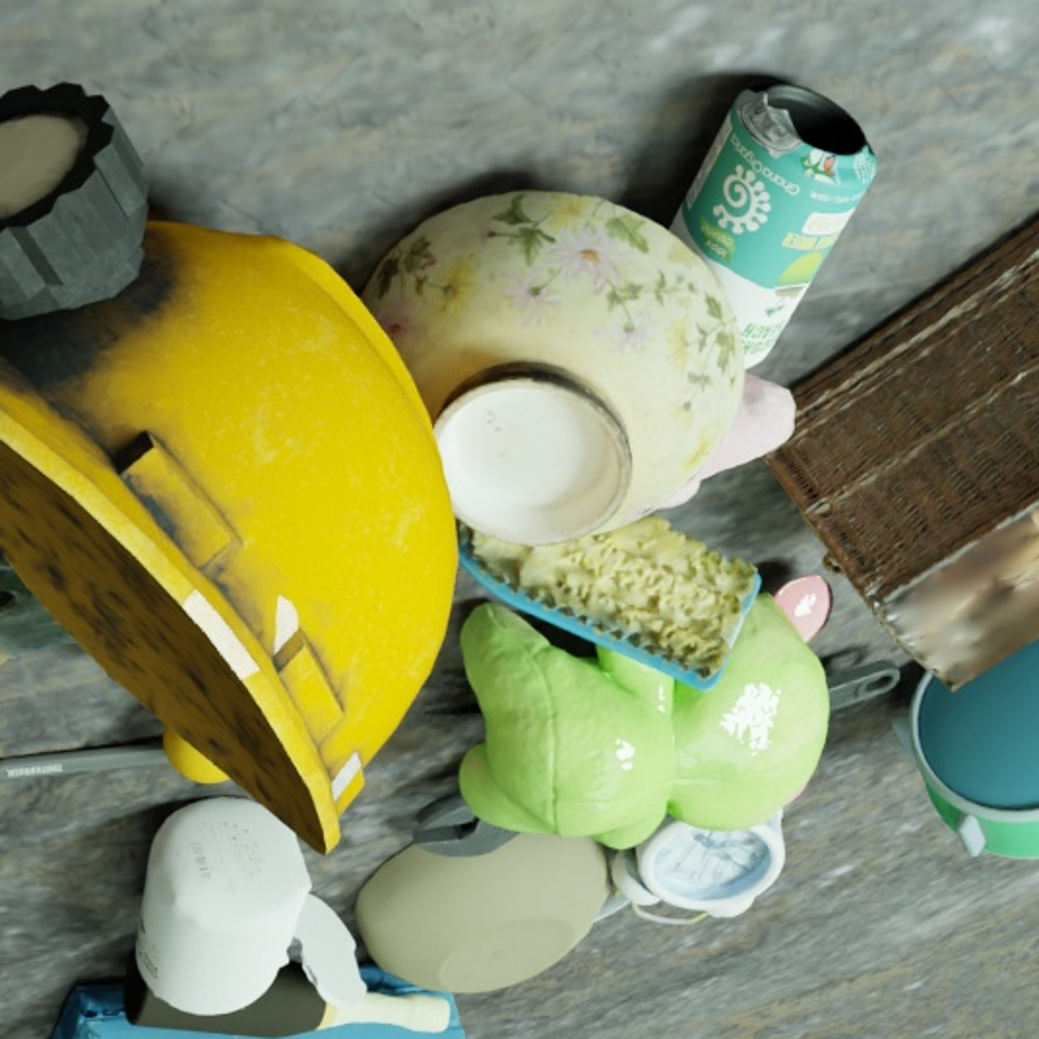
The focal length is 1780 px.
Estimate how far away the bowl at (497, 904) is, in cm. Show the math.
Opposite edges: (354, 921), (610, 894)
Actual size across the line of sight ≈ 14.7 cm
Size in the image = √((610 - 354)² + (921 - 894)²) = 257 px
Depth = focal length · actual size / size in the image = 1780 · 14.7 / 257 = 101.8 cm
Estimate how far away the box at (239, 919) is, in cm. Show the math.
Opposite edges: (136, 940), (352, 940)
Actual size across the line of sight ≈ 11.0 cm
Size in the image = 352 - 136 = 216 px
Depth = focal length · actual size / size in the image = 1780 · 11.0 / 216 = 90.6 cm
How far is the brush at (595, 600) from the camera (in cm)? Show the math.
Opposite edges: (462, 527), (734, 646)
Actual size across the line of sight ≈ 12.4 cm
Size in the image = √((734 - 462)² + (646 - 527)²) = 297 px
Depth = focal length · actual size / size in the image = 1780 · 12.4 / 297 = 74.3 cm
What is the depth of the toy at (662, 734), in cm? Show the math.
Opposite edges: (464, 755), (823, 750)
Actual size across the line of sight ≈ 17.1 cm
Size in the image = √((823 - 464)² + (755 - 750)²) = 359 px
Depth = focal length · actual size / size in the image = 1780 · 17.1 / 359 = 84.8 cm
